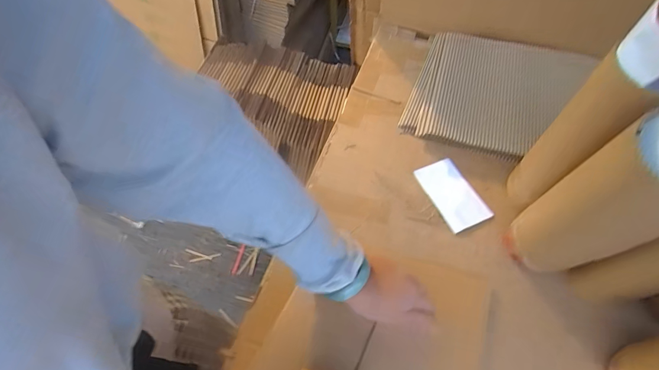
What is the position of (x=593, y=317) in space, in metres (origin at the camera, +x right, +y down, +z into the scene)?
(0.351, 0.176, 0.503)

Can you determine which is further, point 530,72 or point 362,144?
point 530,72

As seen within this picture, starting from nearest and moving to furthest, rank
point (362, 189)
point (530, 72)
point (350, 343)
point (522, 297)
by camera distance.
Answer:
point (350, 343)
point (522, 297)
point (362, 189)
point (530, 72)

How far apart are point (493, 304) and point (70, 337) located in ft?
1.641

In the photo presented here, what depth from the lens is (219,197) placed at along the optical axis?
291 mm

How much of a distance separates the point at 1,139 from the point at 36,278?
0.063m

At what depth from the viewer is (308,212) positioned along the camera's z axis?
33.5 centimetres

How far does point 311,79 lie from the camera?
3.663 feet

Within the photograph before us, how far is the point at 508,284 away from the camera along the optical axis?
1.764 ft

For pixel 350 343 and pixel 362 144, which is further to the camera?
pixel 362 144

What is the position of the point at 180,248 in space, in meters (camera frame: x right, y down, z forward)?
(-0.552, 0.235, 1.399)

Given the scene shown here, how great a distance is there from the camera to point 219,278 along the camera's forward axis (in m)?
1.381

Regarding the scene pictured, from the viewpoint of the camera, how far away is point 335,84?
109.1 cm

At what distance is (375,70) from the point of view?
31.60 inches

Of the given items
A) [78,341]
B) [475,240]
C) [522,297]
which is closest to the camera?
[78,341]

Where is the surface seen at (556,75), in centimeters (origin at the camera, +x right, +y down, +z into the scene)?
(46.5, -22.5, 77.6)

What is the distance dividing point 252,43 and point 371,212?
780mm

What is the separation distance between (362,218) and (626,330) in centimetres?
38.5

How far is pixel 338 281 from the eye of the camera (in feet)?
1.159

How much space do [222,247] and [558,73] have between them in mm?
1179

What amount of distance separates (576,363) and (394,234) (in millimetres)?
285

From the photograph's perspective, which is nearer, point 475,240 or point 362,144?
point 475,240

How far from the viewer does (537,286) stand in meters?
0.528
